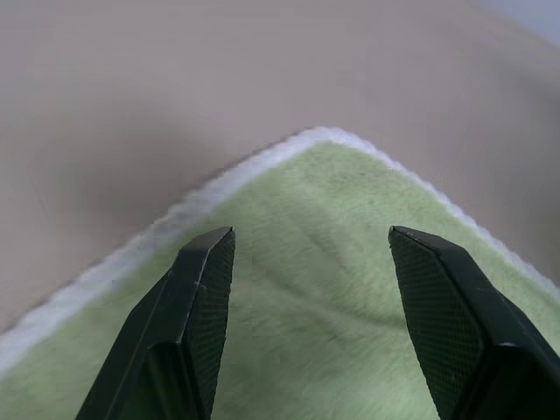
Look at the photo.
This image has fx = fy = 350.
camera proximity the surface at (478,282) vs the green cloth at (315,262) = surface at (478,282)
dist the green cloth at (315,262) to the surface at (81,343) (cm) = 7.9
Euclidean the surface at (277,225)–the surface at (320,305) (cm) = 3.4
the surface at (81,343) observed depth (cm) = 9.8
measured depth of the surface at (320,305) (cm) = 12.0
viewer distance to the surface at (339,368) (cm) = 10.9
